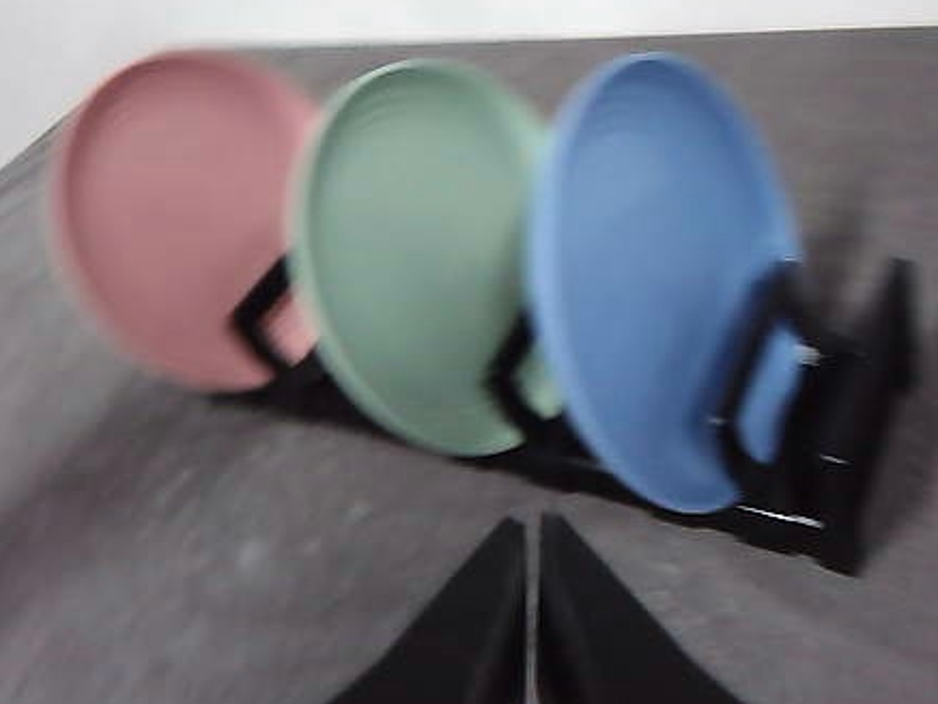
To line up with the rack at <833, 427>, the gripper must shift right.
The approach depth from the fingertips to the rack at <833, 427> is about two hundred thirty-seven millimetres.
